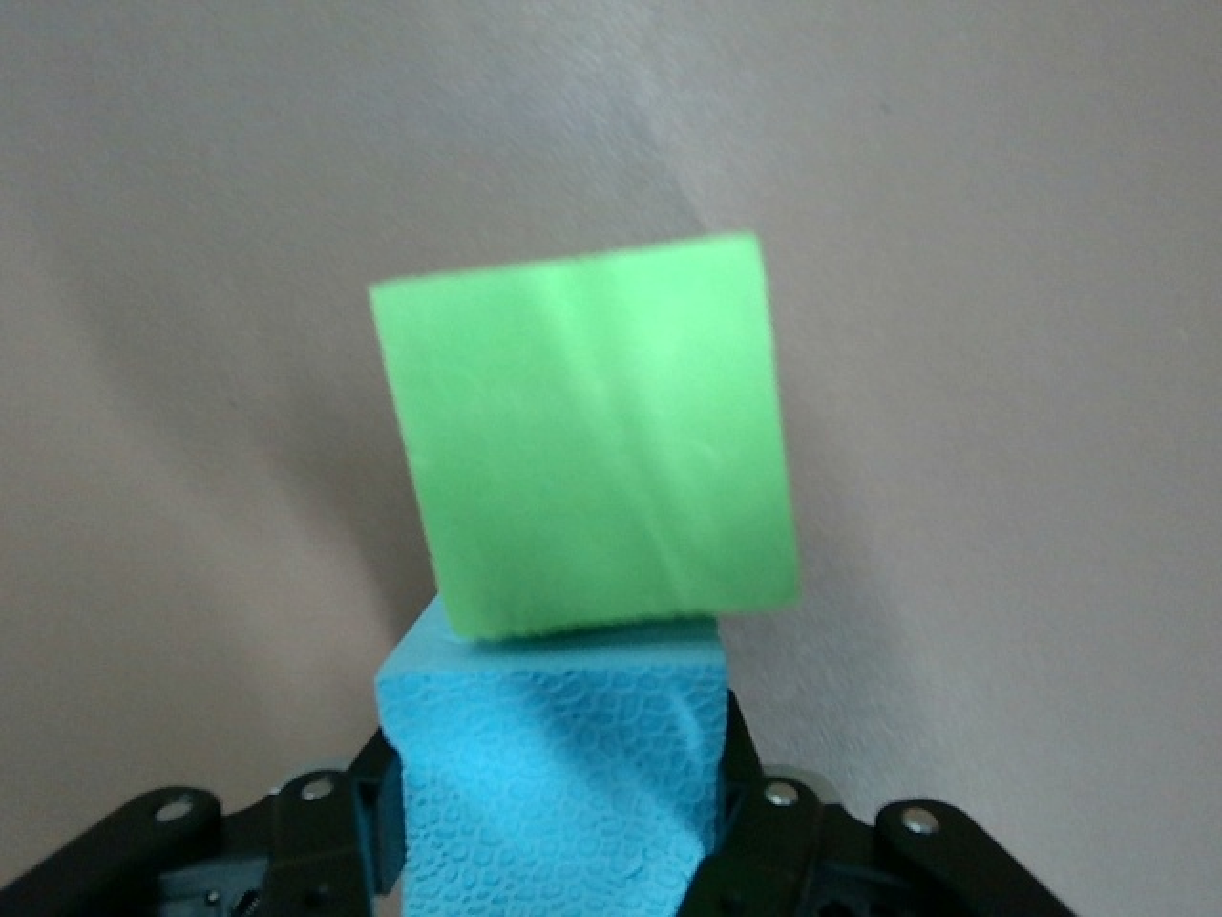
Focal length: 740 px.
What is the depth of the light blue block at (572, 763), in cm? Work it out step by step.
Real span ≈ 5.3 cm
Edge pixels: (402, 756), (717, 769)
Span in pixels = √((717 − 402)² + (769 − 756)²) = 315 px
Depth = focal length × real span / span in pixels = 740 × 5.3 / 315 = 12.5 cm
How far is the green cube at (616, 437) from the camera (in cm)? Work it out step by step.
Real span ≈ 5.9 cm
Edge pixels: (409, 463), (780, 417)
Span in pixels = √((780 − 409)² + (463 − 417)²) = 374 px
Depth = focal length × real span / span in pixels = 740 × 5.9 / 374 = 11.7 cm
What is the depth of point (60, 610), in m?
0.188
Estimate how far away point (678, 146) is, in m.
0.165
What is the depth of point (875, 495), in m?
0.178
